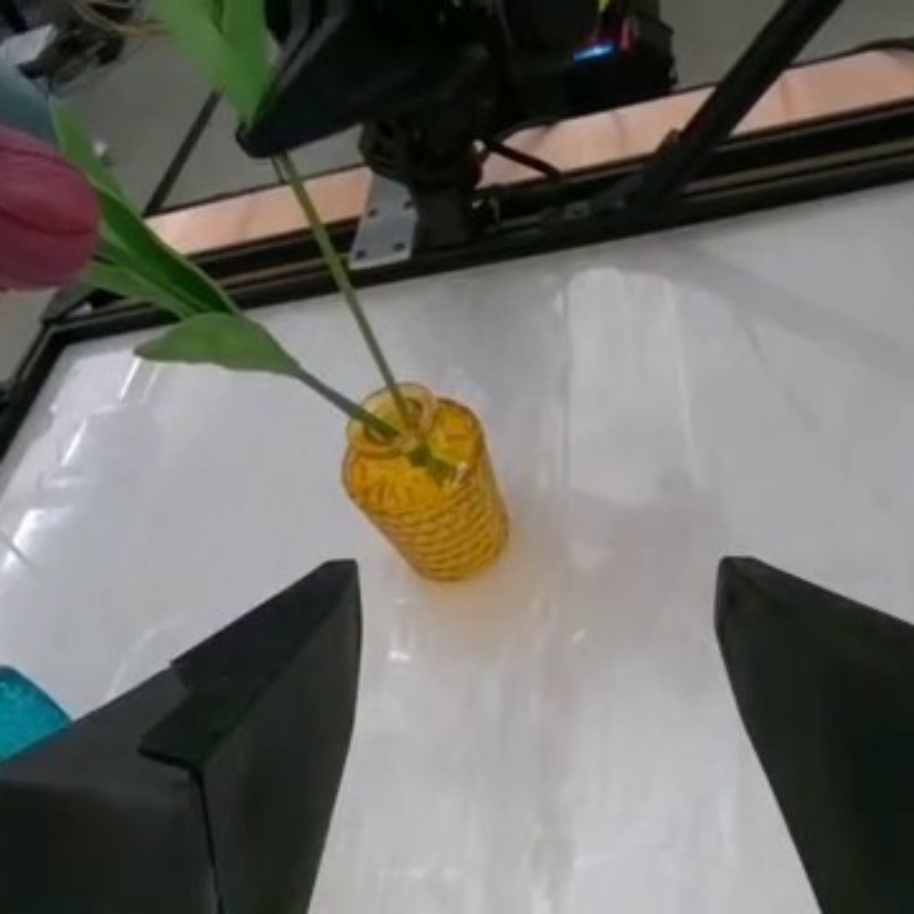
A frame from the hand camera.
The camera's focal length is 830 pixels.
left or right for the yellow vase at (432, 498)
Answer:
left
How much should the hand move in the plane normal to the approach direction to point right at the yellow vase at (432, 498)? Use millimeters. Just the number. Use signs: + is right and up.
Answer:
[-23, -91]
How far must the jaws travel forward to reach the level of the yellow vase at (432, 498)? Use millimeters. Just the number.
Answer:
261
